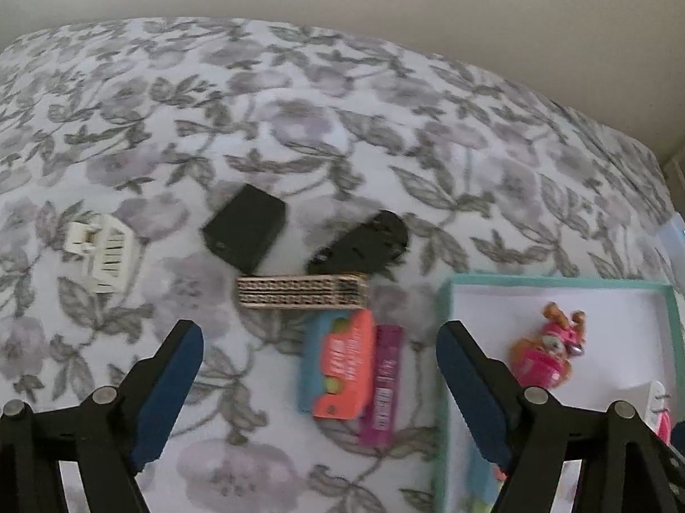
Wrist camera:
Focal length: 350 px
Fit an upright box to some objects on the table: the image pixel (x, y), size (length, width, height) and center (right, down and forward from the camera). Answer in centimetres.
- brown patterned bar: [342, 291], [7.7, 1.7, 4.1], [-2.6, 2.5, 20.9] cm
- white plastic object: [108, 248], [5.0, 4.1, 4.3], [-16.7, 0.2, 20.1] cm

